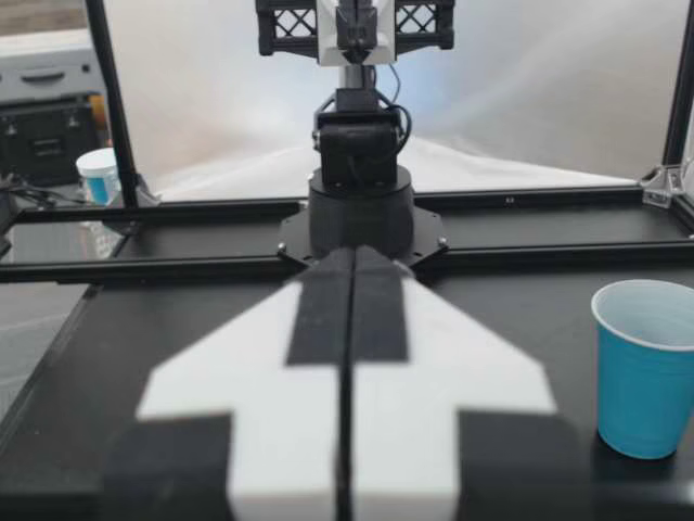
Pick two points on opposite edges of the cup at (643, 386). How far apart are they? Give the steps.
True size ~ 13.8 cm
Endpoints: (643, 280), (643, 458)
Size in pixels = 458 - 280 = 178 px
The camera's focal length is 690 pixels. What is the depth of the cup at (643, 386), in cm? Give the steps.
Depth = focal length * true size / size in pixels = 690 * 13.8 / 178 = 53.5 cm
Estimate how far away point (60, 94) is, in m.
3.03
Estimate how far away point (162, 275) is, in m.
0.82
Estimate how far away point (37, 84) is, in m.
2.99
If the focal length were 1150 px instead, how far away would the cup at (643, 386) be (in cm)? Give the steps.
Depth = focal length * true size / size in pixels = 1150 * 13.8 / 178 = 89.2 cm
